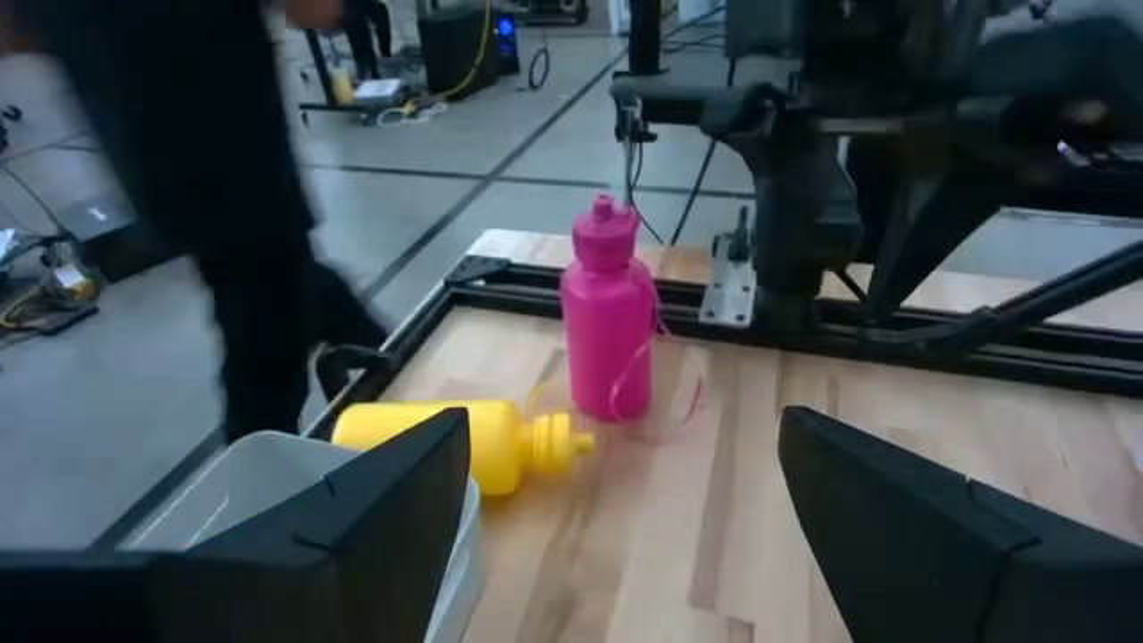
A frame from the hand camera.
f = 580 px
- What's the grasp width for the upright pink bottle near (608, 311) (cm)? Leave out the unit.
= 7.1
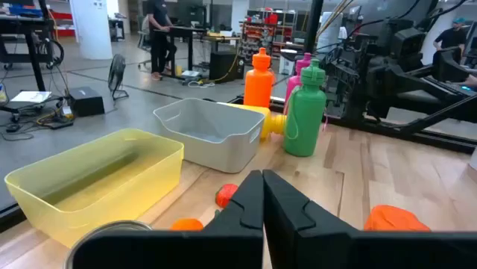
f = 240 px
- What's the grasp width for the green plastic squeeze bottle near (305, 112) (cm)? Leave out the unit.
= 7.2
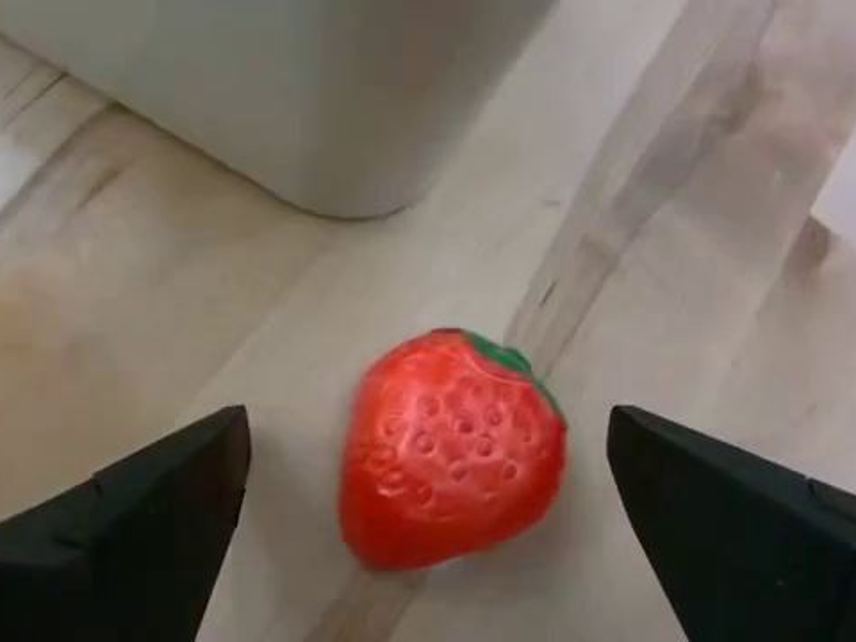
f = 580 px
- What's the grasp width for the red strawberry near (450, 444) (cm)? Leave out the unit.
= 3.7
